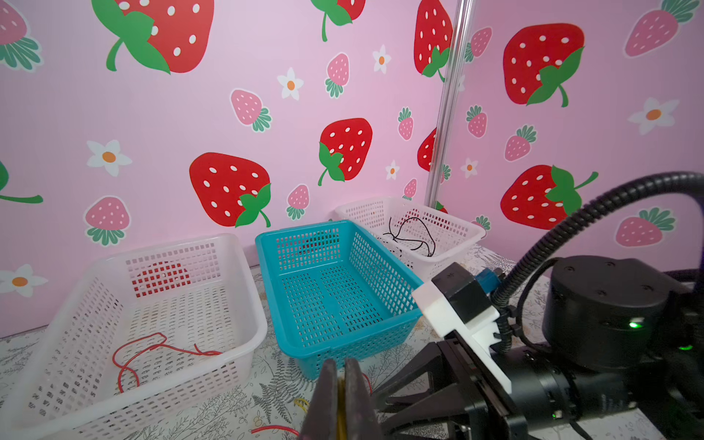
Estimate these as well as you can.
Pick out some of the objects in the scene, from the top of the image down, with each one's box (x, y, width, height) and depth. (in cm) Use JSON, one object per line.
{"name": "white plastic basket", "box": [336, 197, 149, 84], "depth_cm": 71.0}
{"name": "blue plastic basket", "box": [256, 220, 166, 159], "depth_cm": 57.5}
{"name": "white plastic basket", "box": [0, 234, 267, 206], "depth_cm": 55.6}

